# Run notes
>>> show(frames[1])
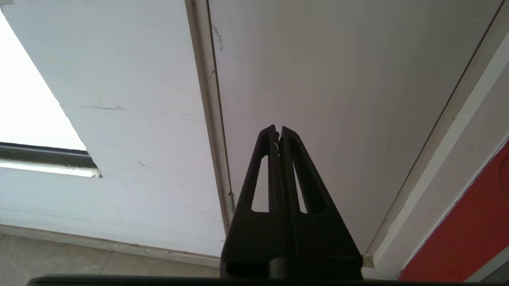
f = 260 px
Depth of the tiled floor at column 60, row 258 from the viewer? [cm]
121.7 centimetres.

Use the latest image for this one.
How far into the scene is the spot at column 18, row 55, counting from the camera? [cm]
69.1 centimetres.

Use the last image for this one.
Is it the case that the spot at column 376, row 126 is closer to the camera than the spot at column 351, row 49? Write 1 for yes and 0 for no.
0

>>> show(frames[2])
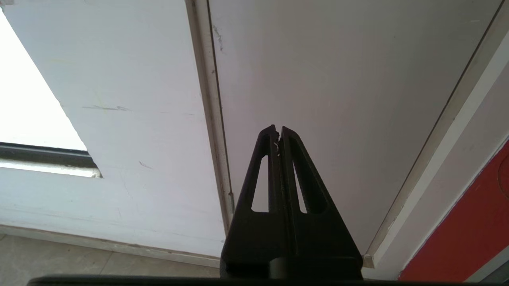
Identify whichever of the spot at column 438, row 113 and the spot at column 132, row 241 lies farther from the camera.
The spot at column 132, row 241.

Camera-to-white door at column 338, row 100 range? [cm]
57.9 centimetres.

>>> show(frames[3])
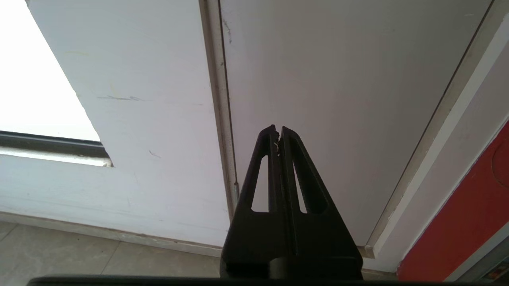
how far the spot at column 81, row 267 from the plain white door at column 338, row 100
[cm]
132.8 centimetres.

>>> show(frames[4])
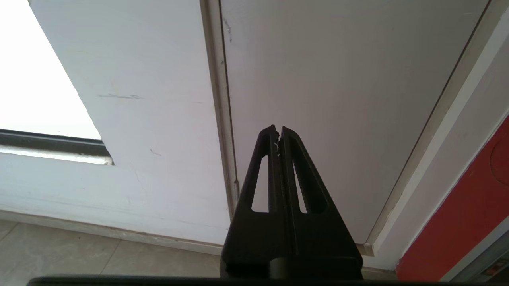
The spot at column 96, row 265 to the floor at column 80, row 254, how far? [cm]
12.4 centimetres.

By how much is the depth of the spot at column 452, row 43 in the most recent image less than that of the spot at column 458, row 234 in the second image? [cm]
14.1 centimetres.

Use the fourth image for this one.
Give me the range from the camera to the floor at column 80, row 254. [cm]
123.2 centimetres.

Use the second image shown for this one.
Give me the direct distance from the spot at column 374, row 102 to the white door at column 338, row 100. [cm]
7.8 centimetres.

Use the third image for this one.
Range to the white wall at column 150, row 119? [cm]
73.0 centimetres.

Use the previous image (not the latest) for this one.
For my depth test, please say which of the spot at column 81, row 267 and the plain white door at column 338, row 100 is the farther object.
The spot at column 81, row 267.

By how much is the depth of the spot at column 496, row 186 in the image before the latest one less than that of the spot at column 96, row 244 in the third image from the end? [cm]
65.7 centimetres.

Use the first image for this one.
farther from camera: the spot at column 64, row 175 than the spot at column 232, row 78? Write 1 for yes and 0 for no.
1

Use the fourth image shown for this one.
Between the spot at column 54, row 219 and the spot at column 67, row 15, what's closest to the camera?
The spot at column 67, row 15.

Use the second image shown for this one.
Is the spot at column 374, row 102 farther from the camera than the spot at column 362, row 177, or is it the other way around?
The spot at column 362, row 177.

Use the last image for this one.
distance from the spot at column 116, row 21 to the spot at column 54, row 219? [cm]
120.7 centimetres.

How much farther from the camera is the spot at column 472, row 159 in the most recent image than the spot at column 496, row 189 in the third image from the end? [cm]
8.3 centimetres.

